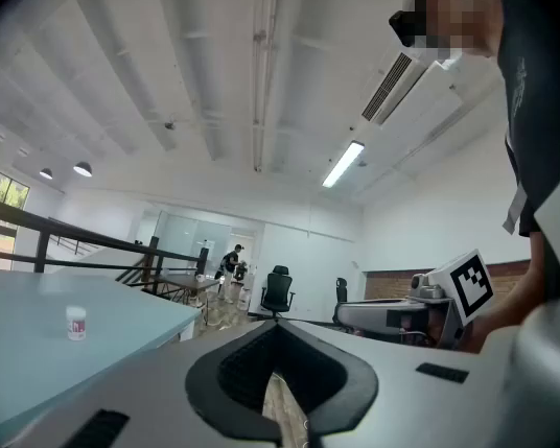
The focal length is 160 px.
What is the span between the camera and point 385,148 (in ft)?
8.010

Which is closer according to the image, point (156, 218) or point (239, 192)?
point (239, 192)

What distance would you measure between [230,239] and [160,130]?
3.703m

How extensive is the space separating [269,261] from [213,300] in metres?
1.785

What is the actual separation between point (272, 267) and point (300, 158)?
254.1cm

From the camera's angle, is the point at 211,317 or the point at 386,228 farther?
the point at 386,228

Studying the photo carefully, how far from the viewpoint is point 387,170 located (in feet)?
9.535

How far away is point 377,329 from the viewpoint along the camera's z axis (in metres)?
0.129

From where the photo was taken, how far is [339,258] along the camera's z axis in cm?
370.0

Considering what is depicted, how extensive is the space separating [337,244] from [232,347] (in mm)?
4036

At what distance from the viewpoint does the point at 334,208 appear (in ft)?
13.166

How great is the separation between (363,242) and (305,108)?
327.1 cm

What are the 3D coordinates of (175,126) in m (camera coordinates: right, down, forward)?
(-1.693, -1.650, 2.113)

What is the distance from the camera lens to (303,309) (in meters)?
3.229

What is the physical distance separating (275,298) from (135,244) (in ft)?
8.349

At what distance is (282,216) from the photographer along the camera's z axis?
3.729 m

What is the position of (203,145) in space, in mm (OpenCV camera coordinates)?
(-1858, -1971, 3484)

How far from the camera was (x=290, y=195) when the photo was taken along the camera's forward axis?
12.805 ft

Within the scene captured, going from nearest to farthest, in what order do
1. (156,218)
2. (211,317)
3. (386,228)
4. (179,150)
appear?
(211,317) < (386,228) < (179,150) < (156,218)

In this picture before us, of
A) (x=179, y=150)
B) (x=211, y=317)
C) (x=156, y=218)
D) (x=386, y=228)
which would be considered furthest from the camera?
(x=156, y=218)

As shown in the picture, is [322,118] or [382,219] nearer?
[322,118]

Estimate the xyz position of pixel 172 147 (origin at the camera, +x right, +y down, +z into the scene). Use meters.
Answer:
(-2.885, -2.164, 3.634)

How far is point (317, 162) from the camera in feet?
11.203
